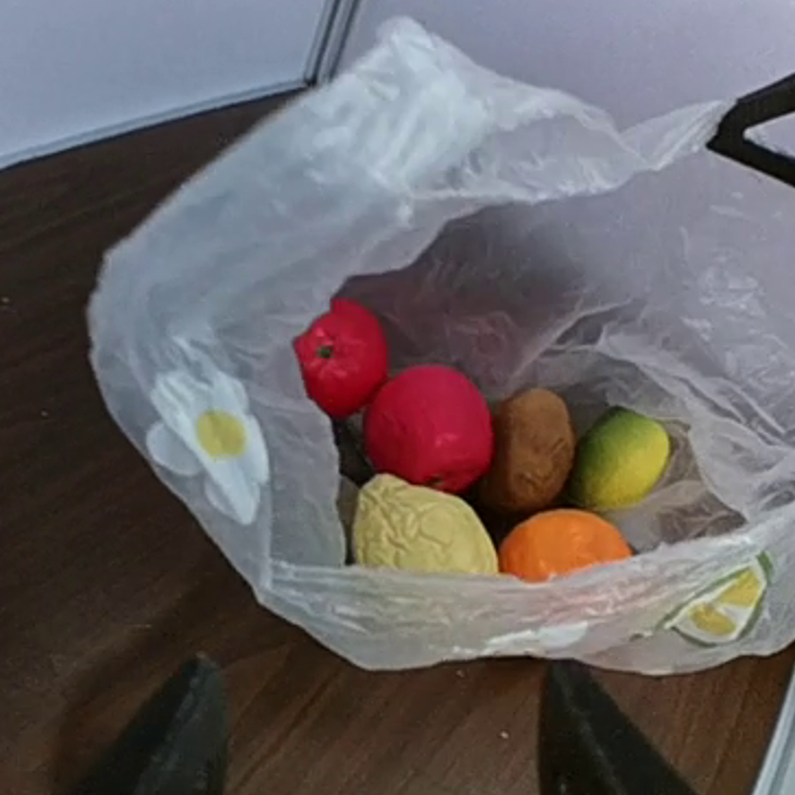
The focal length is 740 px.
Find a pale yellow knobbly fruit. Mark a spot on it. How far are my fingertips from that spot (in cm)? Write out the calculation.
Where the fingertips would meet: at (382, 696), depth ≈ 9.3 cm
Pale yellow knobbly fruit: at (422, 529), depth ≈ 34.3 cm
Forward = object depth - fingertip depth = 34.3 - 9.3 = 25.0 cm
Right of the fingertips ≈ 2.2 cm
Down from the fingertips ≈ 5.0 cm
Total distance = √(forward² + right² + down²) = √(25.0² + 2.2² + 5.0²) = 25.6 cm
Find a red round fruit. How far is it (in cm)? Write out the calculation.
Pixel: (426, 424)
Edge pixels: (368, 409), (495, 441)
Size in pixels = √((495 - 368)² + (441 - 409)²) = 131 px
Real size ≈ 7.3 cm
Distance = focal length · real size / size in pixels = 740 · 7.3 / 131 = 41.2 cm
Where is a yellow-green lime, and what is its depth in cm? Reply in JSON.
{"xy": [621, 457], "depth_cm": 40.0}
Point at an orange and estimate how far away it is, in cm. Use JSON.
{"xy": [562, 542], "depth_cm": 36.1}
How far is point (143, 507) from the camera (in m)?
0.37
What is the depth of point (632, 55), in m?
0.64
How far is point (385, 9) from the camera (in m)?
0.79
